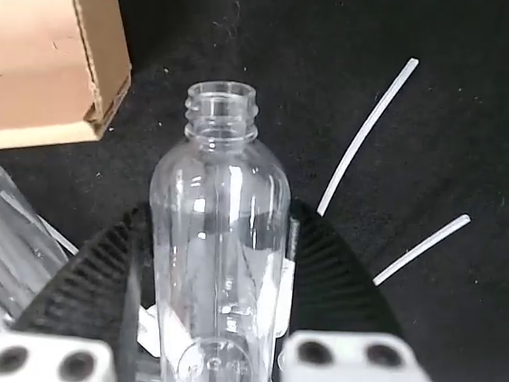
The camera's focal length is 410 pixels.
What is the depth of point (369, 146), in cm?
17.2
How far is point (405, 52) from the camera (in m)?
0.152
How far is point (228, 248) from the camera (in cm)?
11.7
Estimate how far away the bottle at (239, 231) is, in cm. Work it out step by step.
Physical size ≈ 4.0 cm
Edge pixels: (154, 231), (287, 231)
Size in pixels = 287 - 154 = 133 px
Distance from the camera = focal length * physical size / size in pixels = 410 * 4.0 / 133 = 12.3 cm
